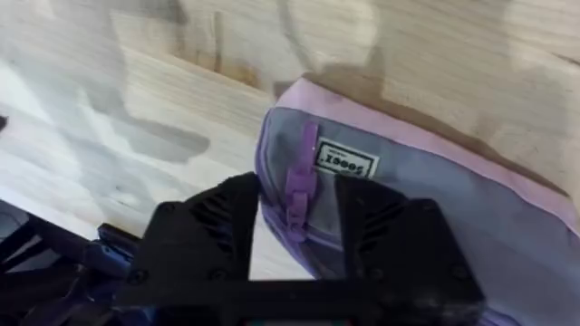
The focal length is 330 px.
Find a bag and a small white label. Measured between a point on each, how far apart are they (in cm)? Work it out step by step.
Bag: at (327, 137), depth ≈ 21.2 cm
Small white label: at (341, 158), depth ≈ 21.1 cm
Difference in the image plane ≈ 1.6 cm
Depth difference = 21.2 - 21.1 = 0.1 cm
Total distance = √(difference in the image plane² + depth difference²) = √(1.6² + 0.1²) = 1.6 cm
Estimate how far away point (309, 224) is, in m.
0.21
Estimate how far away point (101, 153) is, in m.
0.36
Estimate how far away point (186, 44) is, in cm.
25.0
